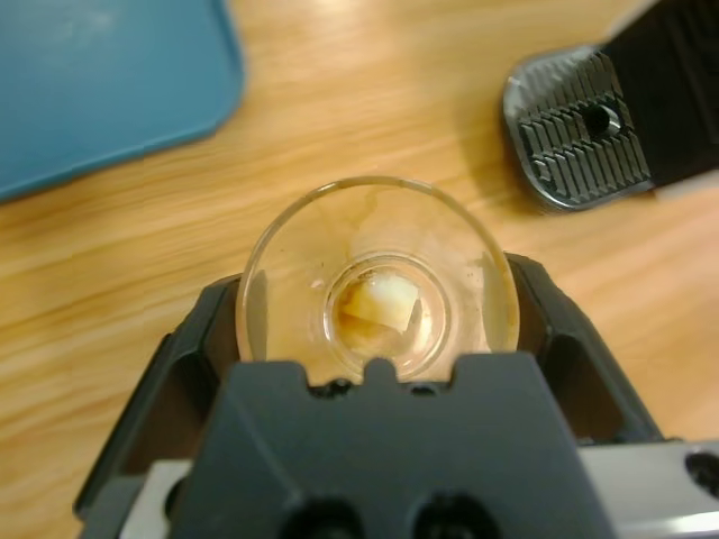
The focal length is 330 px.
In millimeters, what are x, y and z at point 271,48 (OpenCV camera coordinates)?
(-49, -124, 169)

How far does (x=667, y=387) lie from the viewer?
0.203 metres

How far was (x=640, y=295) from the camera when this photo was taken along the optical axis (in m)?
0.202

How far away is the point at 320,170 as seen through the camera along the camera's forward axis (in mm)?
171

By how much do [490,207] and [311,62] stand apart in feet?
0.400

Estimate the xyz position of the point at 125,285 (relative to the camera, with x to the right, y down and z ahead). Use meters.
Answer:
(-0.111, -0.003, 0.152)

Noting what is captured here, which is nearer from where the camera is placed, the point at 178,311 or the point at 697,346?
the point at 178,311

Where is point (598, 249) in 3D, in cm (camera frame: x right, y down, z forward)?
(13.7, -2.5, 19.8)

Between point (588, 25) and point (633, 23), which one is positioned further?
point (588, 25)

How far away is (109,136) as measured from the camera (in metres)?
0.152

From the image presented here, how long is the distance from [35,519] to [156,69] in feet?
0.701

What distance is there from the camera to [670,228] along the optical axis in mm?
209

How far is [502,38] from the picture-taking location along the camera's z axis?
0.634 feet

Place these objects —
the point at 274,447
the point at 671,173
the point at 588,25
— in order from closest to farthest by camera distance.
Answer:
the point at 274,447 → the point at 671,173 → the point at 588,25

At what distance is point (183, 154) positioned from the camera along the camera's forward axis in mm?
159

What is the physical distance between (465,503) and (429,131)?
0.599 ft

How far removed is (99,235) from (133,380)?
6.8 centimetres

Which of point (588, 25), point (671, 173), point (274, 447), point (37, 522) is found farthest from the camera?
point (588, 25)

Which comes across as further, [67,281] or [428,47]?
[428,47]

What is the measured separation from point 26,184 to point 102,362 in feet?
0.272

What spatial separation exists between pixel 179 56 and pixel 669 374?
32.6 centimetres

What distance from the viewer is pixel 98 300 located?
15.0cm

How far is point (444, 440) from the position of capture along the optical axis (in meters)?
0.046
